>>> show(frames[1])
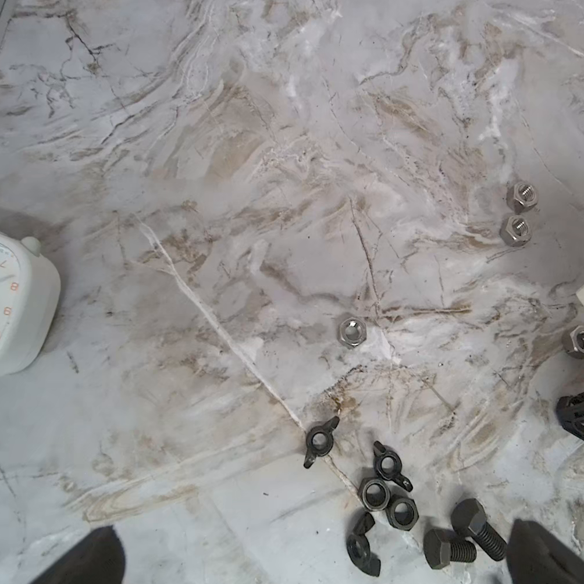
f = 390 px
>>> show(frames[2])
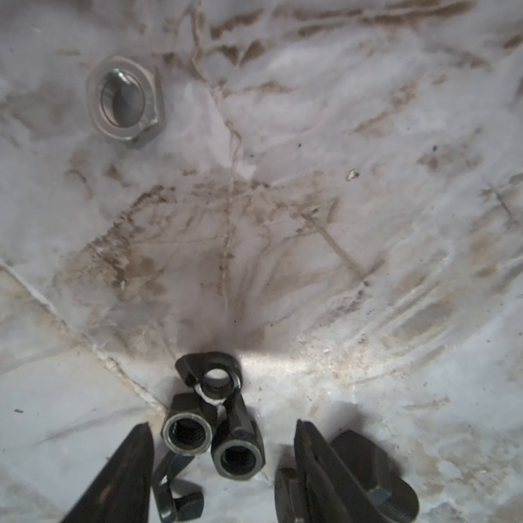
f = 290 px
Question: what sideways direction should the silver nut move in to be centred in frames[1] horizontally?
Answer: Left.

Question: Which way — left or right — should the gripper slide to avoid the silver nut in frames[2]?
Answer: Right.

